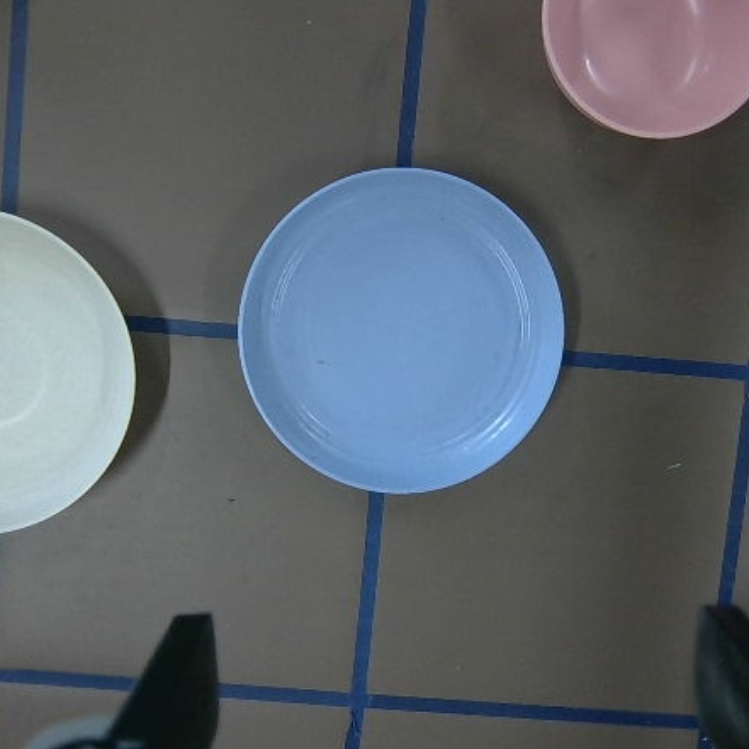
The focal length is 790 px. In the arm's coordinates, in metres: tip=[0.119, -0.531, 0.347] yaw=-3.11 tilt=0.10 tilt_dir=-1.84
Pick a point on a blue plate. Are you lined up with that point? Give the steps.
Blue plate: pixel (401, 313)
Spot straight below the gripper: (398, 422)
Error right in the image ≈ 0.003 m
Error up in the image ≈ 0.070 m
Image right, in the arm's axes = (cos(yaw), sin(yaw)) = (cos(-3.11), sin(-3.11)) = (-1.000, -0.032)
Image up, in the arm's axes = (-sin(yaw), cos(yaw)) = (0.032, -1.000)
Move = error right × image right + error up × image up = 0.003 × (-1.000, -0.032) + 0.070 × (0.032, -1.000) = (-0.001, -0.070) m
New position = tip + move = (0.119, -0.531) + (-0.001, -0.070) = (0.118, -0.601) m
Length of the move = √((-0.001)² + (-0.070)²) = 0.070 m
Lined up (within 0.02 m)? 0.070 ≥ 0.02, so no
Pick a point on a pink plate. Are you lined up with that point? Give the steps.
Pink plate: pixel (663, 24)
Spot straight below the gripper: (398, 422)
Error right in the image ≈ 0.168 m
Error up in the image ≈ 0.245 m
Image right, in the arm's axes = (cos(yaw), sin(yaw)) = (cos(-3.11), sin(-3.11)) = (-1.000, -0.032)
Image up, in the arm's axes = (-sin(yaw), cos(yaw)) = (0.032, -1.000)
Move = error right × image right + error up × image up = 0.168 × (-1.000, -0.032) + 0.245 × (0.032, -1.000) = (-0.160, -0.250) m
New position = tip + move = (0.119, -0.531) + (-0.160, -0.250) = (-0.041, -0.781) m
Length of the move = √((-0.160)² + (-0.250)²) = 0.297 m
Lined up (within 0.02 m)? 0.297 ≥ 0.02, so no
